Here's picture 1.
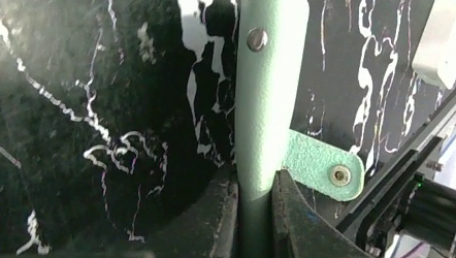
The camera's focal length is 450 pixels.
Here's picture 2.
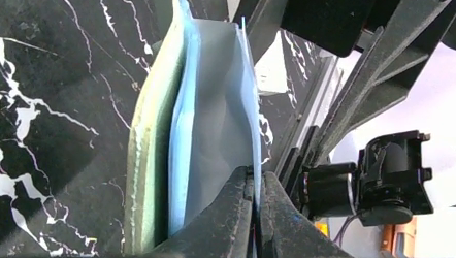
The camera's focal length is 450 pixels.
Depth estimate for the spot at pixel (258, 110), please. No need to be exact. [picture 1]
120 millimetres

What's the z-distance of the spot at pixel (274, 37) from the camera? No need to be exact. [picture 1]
119 millimetres

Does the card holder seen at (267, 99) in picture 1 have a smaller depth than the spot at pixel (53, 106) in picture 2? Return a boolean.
True

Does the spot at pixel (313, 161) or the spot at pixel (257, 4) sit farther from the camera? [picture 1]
The spot at pixel (313, 161)

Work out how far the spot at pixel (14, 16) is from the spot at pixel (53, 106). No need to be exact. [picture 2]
49 millimetres

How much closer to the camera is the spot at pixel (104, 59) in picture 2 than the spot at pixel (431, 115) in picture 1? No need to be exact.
178 millimetres

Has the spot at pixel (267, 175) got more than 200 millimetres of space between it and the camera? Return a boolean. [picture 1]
False

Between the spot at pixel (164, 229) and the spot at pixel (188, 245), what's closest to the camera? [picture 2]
The spot at pixel (188, 245)

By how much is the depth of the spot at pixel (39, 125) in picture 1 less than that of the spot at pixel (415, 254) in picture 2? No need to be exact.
694 millimetres

